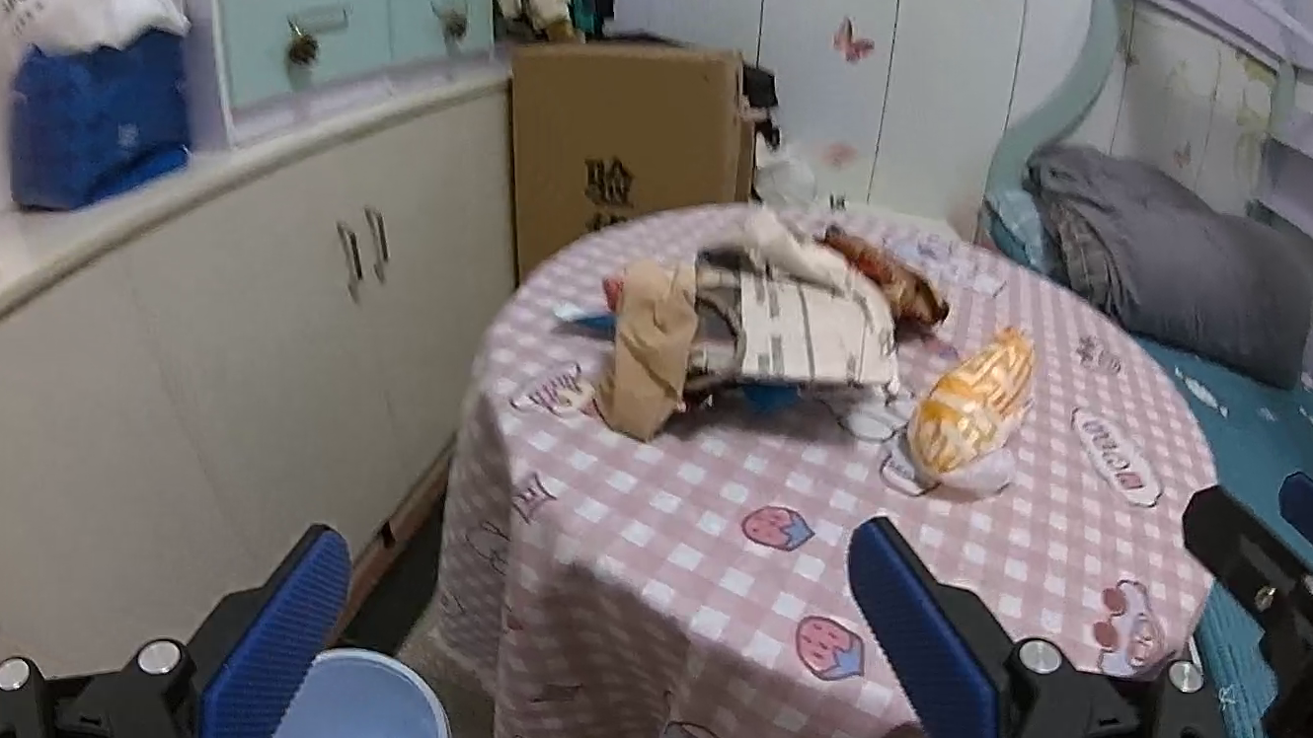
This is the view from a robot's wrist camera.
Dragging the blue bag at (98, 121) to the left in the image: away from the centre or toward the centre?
away from the centre
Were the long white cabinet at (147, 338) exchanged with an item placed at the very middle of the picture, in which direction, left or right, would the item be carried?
left
